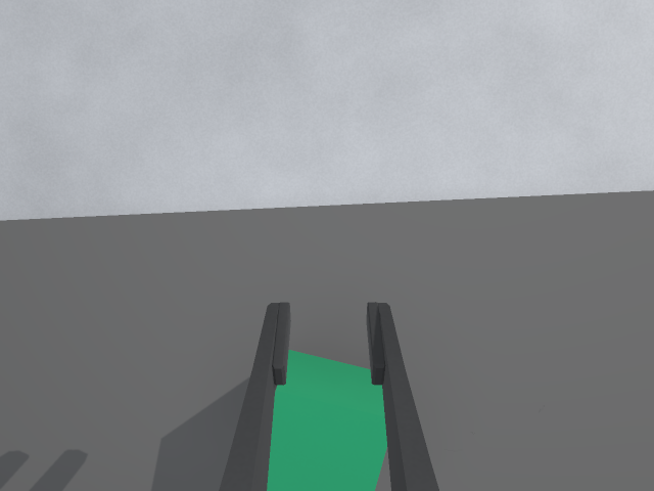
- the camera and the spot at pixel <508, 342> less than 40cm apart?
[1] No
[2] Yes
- 2
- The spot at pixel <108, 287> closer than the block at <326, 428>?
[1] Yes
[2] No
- 2
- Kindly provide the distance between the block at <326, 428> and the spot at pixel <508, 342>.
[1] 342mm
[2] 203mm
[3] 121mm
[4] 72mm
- 4
